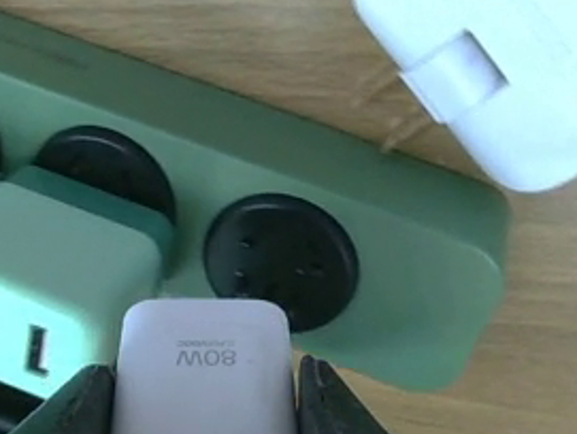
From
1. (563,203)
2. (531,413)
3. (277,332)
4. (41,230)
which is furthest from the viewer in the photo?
(531,413)

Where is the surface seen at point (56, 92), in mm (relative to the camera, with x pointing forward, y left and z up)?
(188, 52, 28)

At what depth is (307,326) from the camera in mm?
199

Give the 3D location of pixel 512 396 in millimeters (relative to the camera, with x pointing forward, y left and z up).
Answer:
(234, -62, -50)

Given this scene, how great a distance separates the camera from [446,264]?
18.6 cm

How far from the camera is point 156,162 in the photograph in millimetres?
189

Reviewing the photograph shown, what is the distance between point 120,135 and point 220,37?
0.035m

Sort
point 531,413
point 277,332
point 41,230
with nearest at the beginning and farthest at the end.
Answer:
point 277,332
point 41,230
point 531,413

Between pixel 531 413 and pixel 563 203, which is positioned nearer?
pixel 563 203

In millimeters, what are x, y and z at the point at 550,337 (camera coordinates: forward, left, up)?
(222, -68, -32)

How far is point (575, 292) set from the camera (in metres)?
0.213

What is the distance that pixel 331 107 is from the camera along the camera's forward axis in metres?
0.204

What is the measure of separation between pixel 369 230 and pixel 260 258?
0.026 metres

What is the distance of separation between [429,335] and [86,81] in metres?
0.098

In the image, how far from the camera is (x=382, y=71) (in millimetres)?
197

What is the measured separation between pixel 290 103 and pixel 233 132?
2.1cm

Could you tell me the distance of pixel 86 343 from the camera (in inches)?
6.17

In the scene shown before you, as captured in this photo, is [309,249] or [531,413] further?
[531,413]

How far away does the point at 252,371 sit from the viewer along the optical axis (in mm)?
137

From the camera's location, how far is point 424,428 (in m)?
0.247

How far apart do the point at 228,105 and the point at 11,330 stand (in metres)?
0.075

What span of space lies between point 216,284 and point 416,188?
0.052 meters
